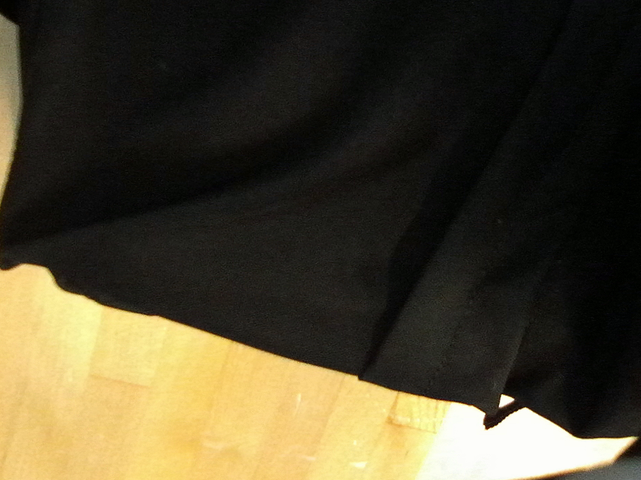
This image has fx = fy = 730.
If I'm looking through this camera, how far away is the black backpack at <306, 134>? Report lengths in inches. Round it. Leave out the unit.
9
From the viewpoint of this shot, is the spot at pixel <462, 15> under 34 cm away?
Yes
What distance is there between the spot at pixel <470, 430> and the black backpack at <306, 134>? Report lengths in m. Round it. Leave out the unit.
0.22
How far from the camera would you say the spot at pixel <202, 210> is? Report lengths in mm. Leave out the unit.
237
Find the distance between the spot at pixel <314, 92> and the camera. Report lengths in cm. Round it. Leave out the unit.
22
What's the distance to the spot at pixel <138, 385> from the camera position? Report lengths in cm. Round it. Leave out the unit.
36
